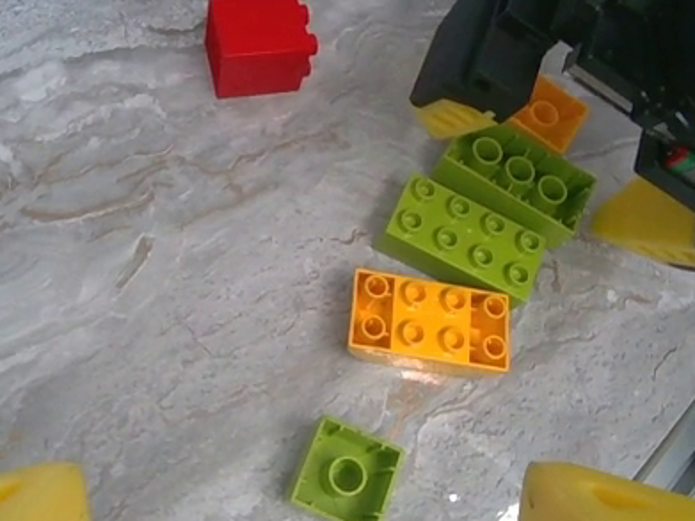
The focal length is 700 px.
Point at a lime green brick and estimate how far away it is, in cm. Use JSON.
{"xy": [468, 237], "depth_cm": 28.4}
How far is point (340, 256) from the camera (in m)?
0.29
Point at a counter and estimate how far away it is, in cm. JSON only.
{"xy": [73, 223], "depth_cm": 27.8}
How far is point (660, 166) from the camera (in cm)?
21.3
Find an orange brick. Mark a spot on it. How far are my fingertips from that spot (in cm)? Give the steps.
Where the fingertips would meet: at (302, 501), depth ≈ 9.3 cm
Orange brick: at (431, 322), depth ≈ 26.8 cm
Ahead = object depth - fingertip depth = 26.8 - 9.3 = 17.5 cm
Right of the fingertips ≈ 5.2 cm
Down from the fingertips ≈ -0.3 cm
Distance = √(ahead² + right² + down²) = √(17.5² + 5.2² + (-0.3)²) = 18.3 cm
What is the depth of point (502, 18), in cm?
21.8
